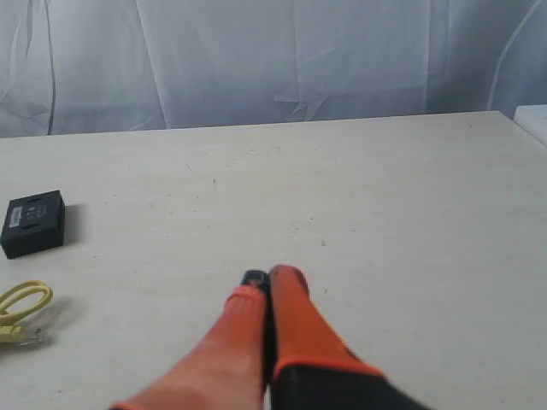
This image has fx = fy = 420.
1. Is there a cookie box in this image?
No.
